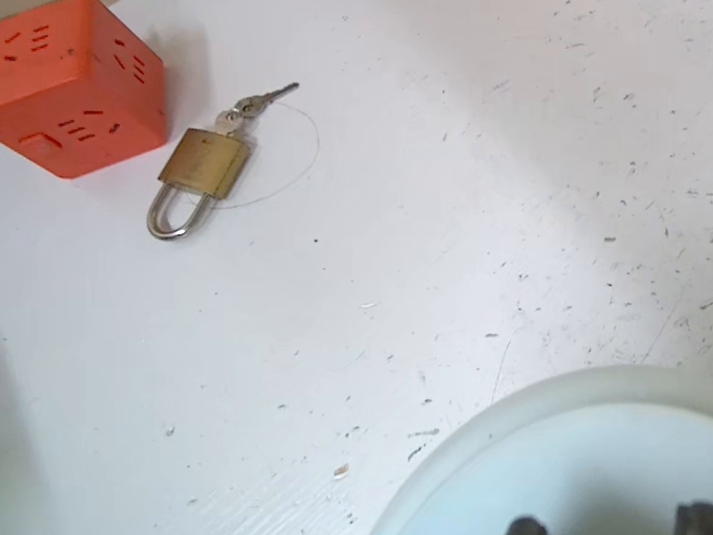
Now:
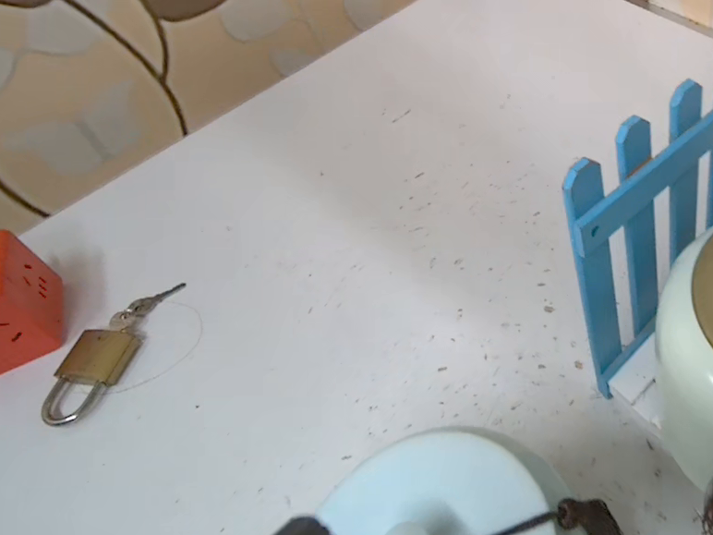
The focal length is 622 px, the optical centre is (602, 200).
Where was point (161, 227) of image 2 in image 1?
[267, 9]
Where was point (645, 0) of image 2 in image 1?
out of view
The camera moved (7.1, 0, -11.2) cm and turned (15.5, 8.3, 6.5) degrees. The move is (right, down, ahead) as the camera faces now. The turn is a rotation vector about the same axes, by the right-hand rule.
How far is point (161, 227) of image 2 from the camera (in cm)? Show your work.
In image 1: (267, 9)
Lens distortion: small, but non-square pixels can throw off triangulation
Depth by eye ≈ 48.8 cm
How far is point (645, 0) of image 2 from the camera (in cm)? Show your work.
In image 1: out of view, so can't triangulate
Depth by eye ≈ 67.7 cm
